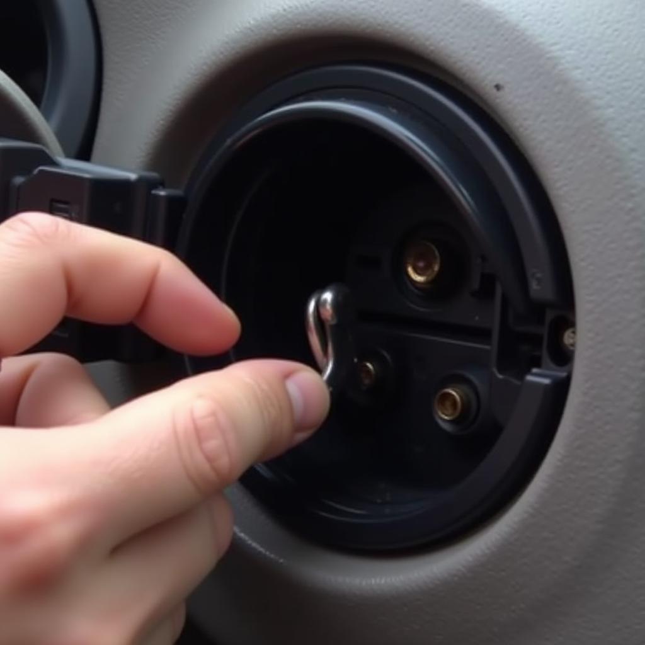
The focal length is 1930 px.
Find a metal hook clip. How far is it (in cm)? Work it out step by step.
Position in the image: (331, 332)
Opposite edges: (327, 286), (335, 390)
Size in pixels = √((335 − 327)² + (390 − 286)²) = 104 px
Actual size ≈ 2.7 cm
Distance from the camera = focal length × actual size ÷ size in pixels = 1930 × 2.7 ÷ 104 = 50.1 cm
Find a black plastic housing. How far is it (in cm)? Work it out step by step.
Position in the image: (356, 230)
Opposite edges: (325, 68), (456, 532)
Size in pixels = √((456 − 325)² + (532 − 68)²) = 482 px
Actual size ≈ 12.6 cm
Distance from the camera = focal length × actual size ÷ size in pixels = 1930 × 12.6 ÷ 482 = 50.5 cm
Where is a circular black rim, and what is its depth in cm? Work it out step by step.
Position in the image: (476, 200)
Opposite edges: (387, 69), (449, 533)
Size in pixels = √((449 − 387)² + (533 − 69)²) = 468 px
Actual size ≈ 11.2 cm
Distance from the camera = focal length × actual size ÷ size in pixels = 1930 × 11.2 ÷ 468 = 46.2 cm
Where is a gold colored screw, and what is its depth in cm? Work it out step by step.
Position in the image: (422, 263)
Opposite edges: (422, 239), (422, 288)
Size in pixels = 288 − 239 = 49 px
Actual size ≈ 1.3 cm
Distance from the camera = focal length × actual size ÷ size in pixels = 1930 × 1.3 ÷ 49 = 51.2 cm
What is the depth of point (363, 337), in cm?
52.1
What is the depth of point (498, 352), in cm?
46.5
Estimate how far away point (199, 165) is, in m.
0.520
